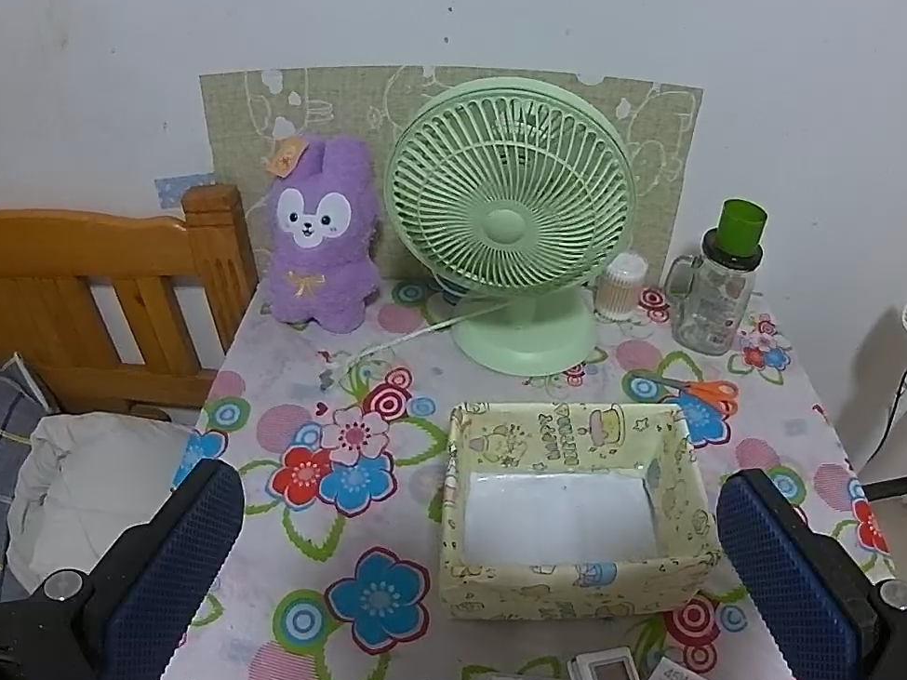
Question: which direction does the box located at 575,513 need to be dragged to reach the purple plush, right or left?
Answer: left

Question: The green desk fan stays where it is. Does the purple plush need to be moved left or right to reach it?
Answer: right

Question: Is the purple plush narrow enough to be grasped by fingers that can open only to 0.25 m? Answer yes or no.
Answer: Yes

